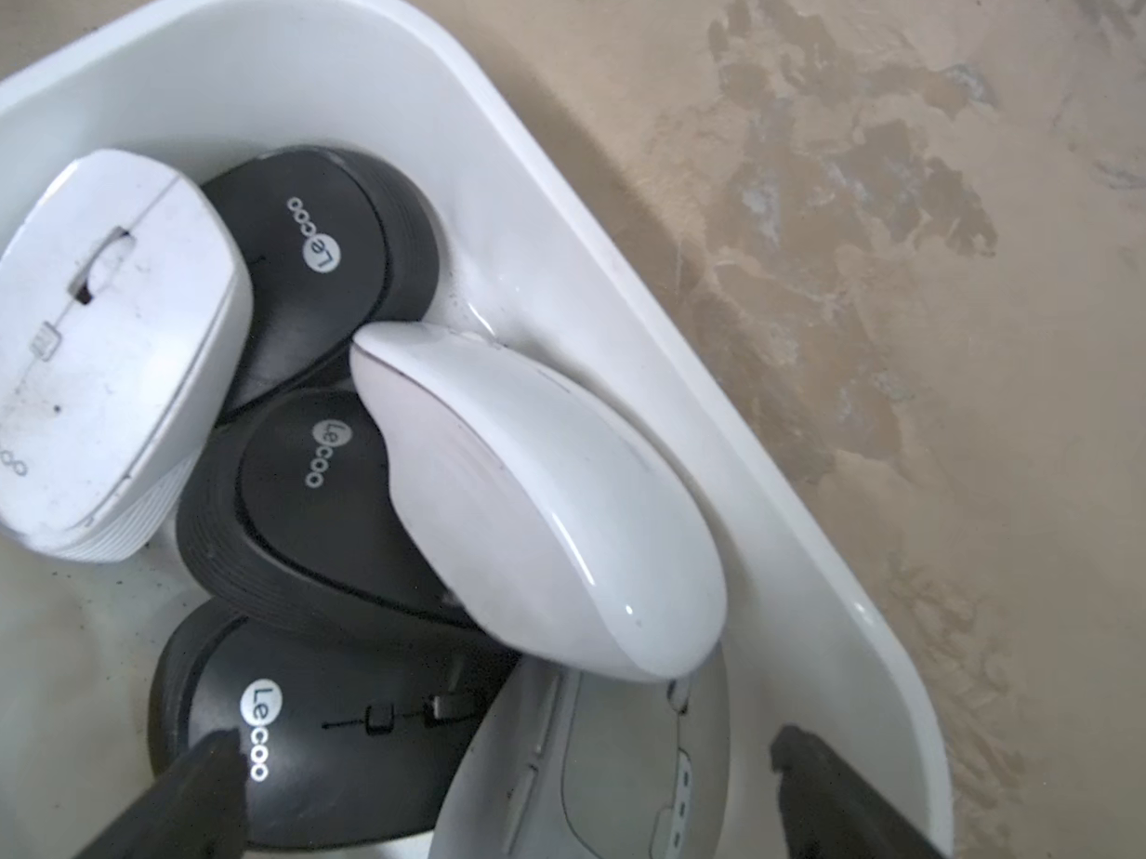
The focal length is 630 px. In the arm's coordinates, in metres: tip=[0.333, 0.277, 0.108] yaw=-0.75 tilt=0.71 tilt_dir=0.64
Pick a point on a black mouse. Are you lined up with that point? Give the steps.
Black mouse: at (358, 722)
Where the gripper would land if lowered vertically: (474, 693)
Offset right in the picture ≈ -0.028 m
Offset up in the picture ≈ -0.005 m
Picture right, in the arm's axes = (cos(yaw), sin(yaw)) = (cos(-0.75), sin(-0.75)) = (0.732, -0.682)
Picture up, in the arm's axes = (-sin(yaw), cos(yaw)) = (0.682, 0.732)
Move = offset right × picture right + offset up × picture up = -0.028 × (0.732, -0.682) + (-0.005) × (0.682, 0.732) = (-0.024, 0.015) m
Target = tip + move = (0.333, 0.277) + (-0.024, 0.015) = (0.309, 0.292) m
Distance to move = √((-0.024)² + 0.015²) = 0.028 m
Lined up (within 0.02 m)? 0.028 ≥ 0.02, so no
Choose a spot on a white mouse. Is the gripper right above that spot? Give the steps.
White mouse: at (544, 506)
Where the gripper would land if lowered vertically: (474, 693)
Offset right in the picture ≈ 0.009 m
Offset up in the picture ≈ 0.040 m
Picture right, in the arm's axes = (cos(yaw), sin(yaw)) = (cos(-0.75), sin(-0.75)) = (0.732, -0.682)
Picture up, in the arm's axes = (-sin(yaw), cos(yaw)) = (0.682, 0.732)
Move = offset right × picture right + offset up × picture up = 0.009 × (0.732, -0.682) + 0.040 × (0.682, 0.732) = (0.034, 0.023) m
Target = tip + move = (0.333, 0.277) + (0.034, 0.023) = (0.367, 0.300) m
Distance to move = √(0.034² + 0.023²) = 0.041 m
Lined up (within 0.02 m)? 0.041 ≥ 0.02, so no
